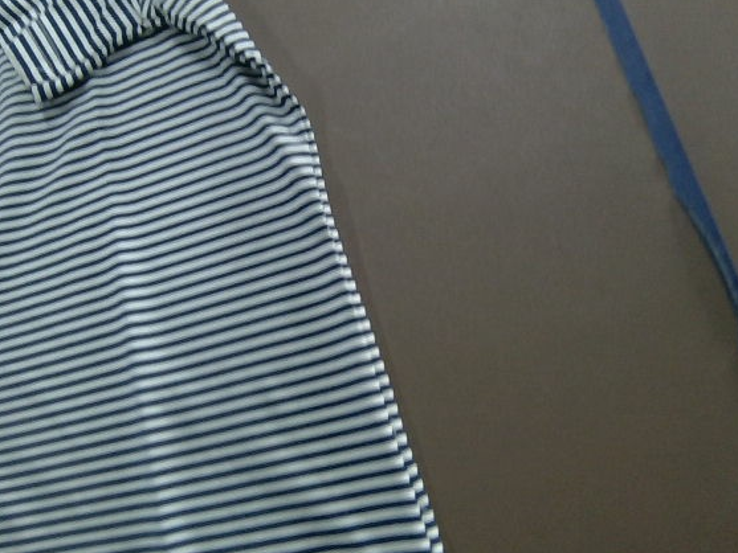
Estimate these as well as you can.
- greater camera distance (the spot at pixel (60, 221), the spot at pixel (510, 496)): the spot at pixel (60, 221)
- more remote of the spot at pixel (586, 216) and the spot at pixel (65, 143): the spot at pixel (65, 143)
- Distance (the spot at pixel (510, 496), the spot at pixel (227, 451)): 12 centimetres
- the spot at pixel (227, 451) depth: 27 centimetres
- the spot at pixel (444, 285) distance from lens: 26 centimetres
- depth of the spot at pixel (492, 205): 26 centimetres
